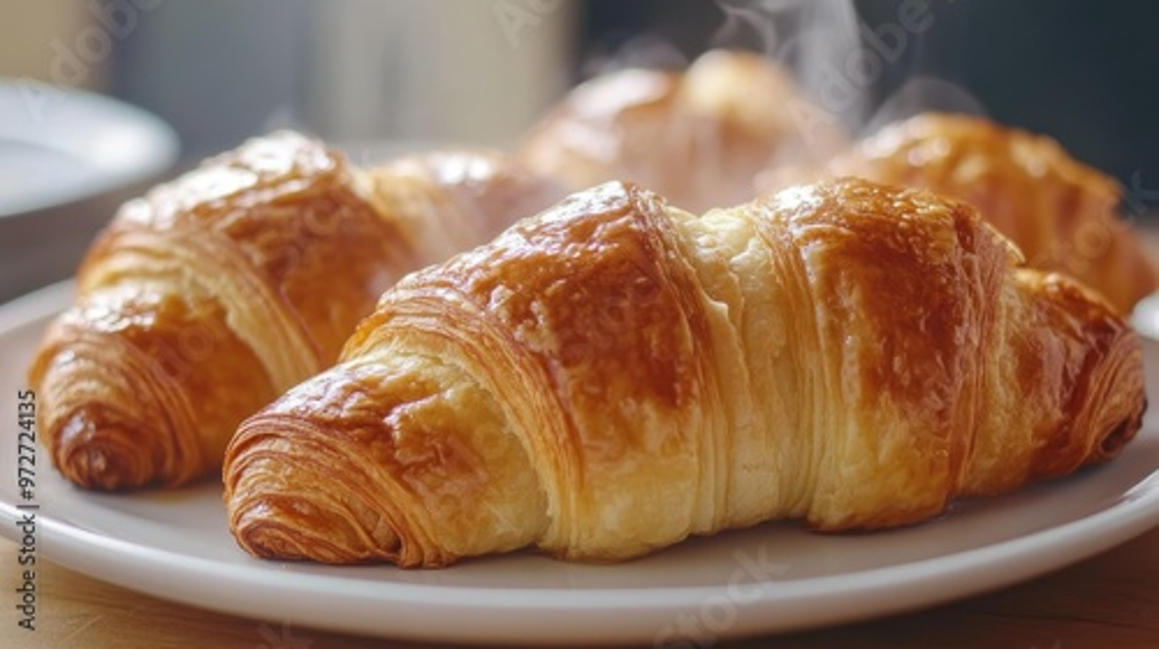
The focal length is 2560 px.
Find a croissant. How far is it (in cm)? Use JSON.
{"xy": [689, 381], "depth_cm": 38.9}
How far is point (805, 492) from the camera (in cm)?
40.7
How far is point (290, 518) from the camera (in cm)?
38.9
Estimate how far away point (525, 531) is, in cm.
39.6
